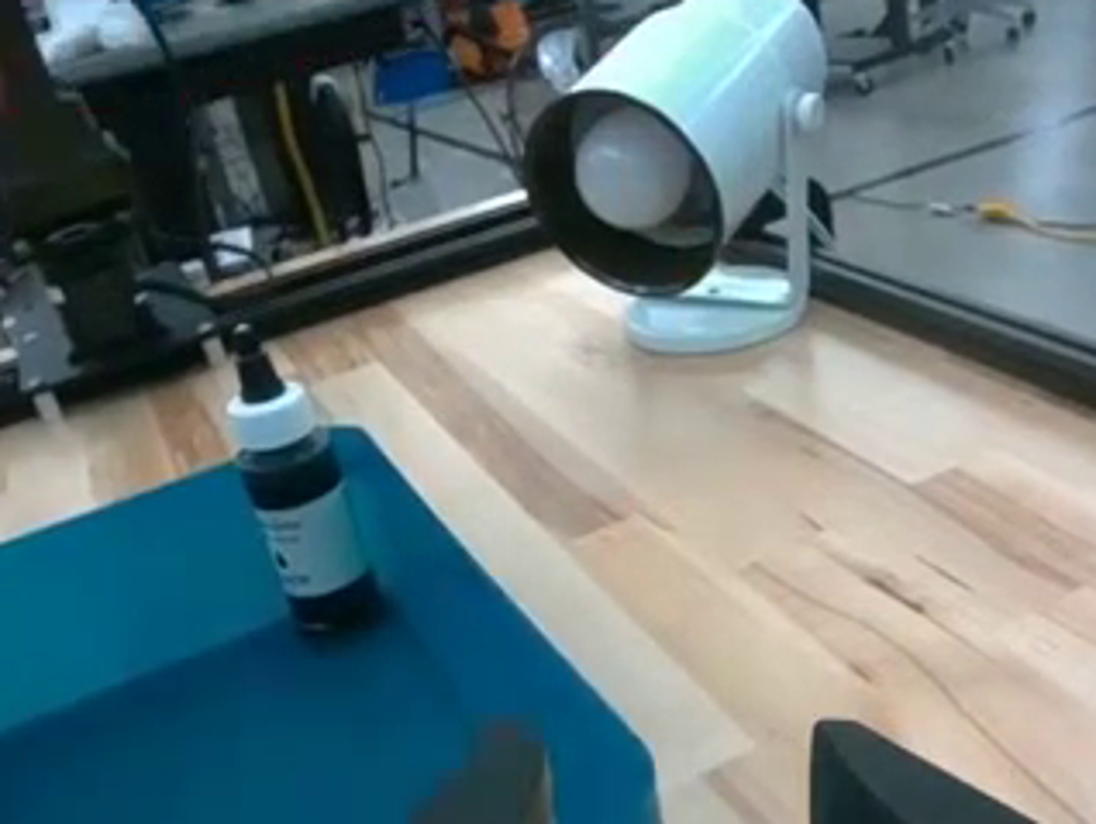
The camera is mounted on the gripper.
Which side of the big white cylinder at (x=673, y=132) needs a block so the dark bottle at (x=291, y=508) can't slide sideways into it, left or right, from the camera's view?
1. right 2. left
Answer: 2
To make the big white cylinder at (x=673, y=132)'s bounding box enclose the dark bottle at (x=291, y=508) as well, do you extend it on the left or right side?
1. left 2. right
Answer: 1
